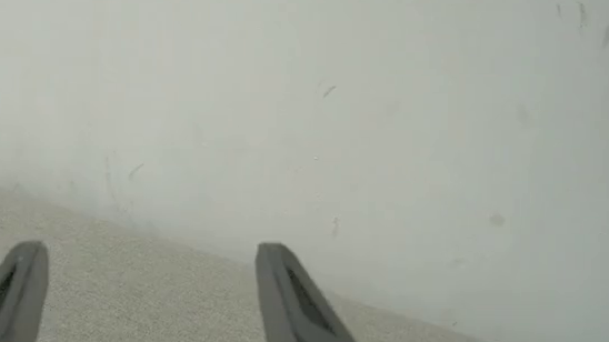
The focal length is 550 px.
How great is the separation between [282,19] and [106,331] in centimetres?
30.1

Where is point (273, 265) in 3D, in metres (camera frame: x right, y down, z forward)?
(-0.006, 0.017, 0.100)

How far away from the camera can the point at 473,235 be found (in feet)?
1.68

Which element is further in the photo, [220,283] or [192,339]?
[220,283]

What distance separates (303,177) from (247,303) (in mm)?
169

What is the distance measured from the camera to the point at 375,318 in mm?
423

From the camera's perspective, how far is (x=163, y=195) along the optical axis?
600 millimetres

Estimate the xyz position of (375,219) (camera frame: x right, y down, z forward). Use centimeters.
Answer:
(6.0, 4.5, 53.5)

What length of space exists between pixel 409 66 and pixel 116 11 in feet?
0.93

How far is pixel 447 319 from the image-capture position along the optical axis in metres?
0.55

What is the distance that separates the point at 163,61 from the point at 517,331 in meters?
0.40

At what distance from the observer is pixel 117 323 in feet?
1.10

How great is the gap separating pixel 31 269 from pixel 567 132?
0.44m

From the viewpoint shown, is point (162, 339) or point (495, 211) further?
point (495, 211)

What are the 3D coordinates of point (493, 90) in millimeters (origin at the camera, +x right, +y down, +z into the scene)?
(137, -60, 465)

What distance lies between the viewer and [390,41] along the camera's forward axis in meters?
0.47

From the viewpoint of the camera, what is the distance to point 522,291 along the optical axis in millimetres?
518

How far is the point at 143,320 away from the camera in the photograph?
0.35m

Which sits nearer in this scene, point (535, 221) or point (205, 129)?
point (535, 221)

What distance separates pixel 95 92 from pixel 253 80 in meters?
0.19

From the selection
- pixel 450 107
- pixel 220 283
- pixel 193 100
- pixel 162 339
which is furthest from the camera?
pixel 193 100

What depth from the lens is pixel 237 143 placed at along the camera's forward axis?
548 millimetres

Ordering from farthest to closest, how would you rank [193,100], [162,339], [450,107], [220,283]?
[193,100]
[450,107]
[220,283]
[162,339]
